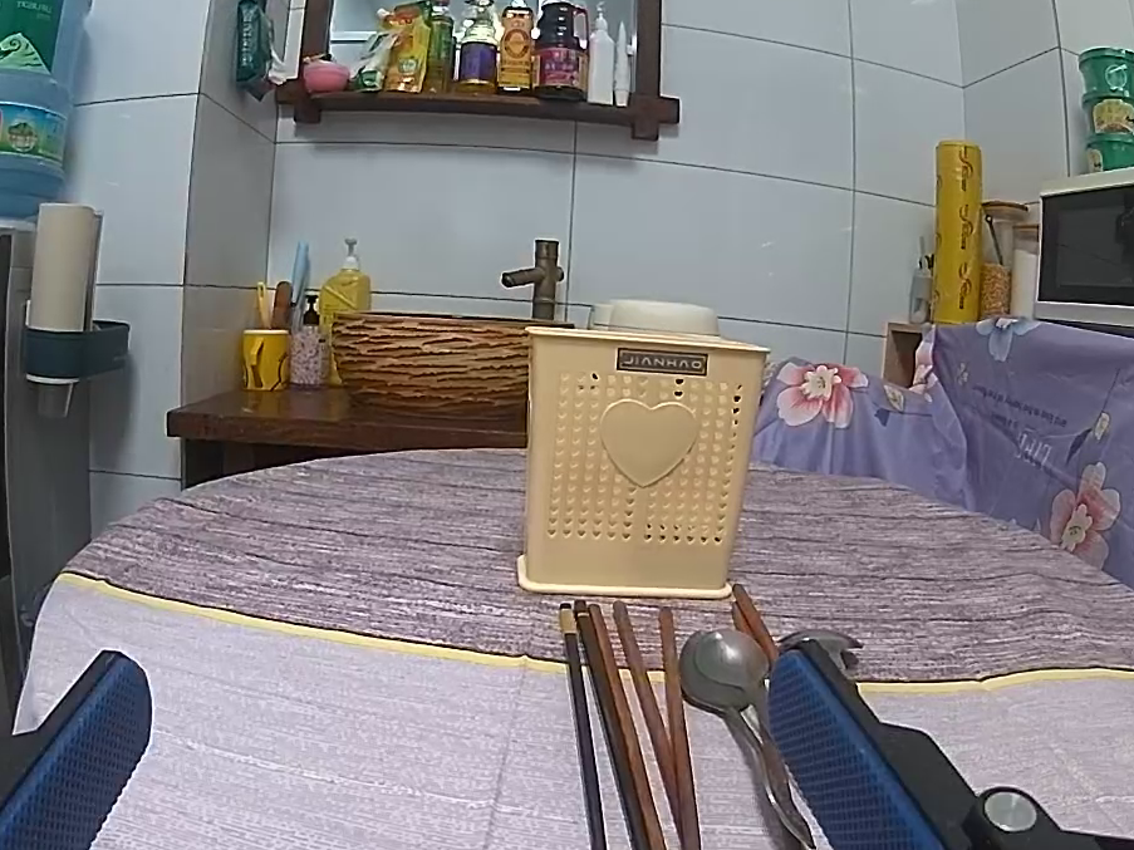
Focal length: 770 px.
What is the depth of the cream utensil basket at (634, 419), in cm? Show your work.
Physical size ≈ 13.1 cm
Opposite edges: (528, 459), (746, 470)
Size in the image = √((746 - 528)² + (470 - 459)²) = 218 px
Distance from the camera = focal length × physical size / size in the image = 770 × 13.1 / 218 = 46.3 cm
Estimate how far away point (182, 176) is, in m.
1.068
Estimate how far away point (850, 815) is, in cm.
7.7
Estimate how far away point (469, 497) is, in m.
0.660
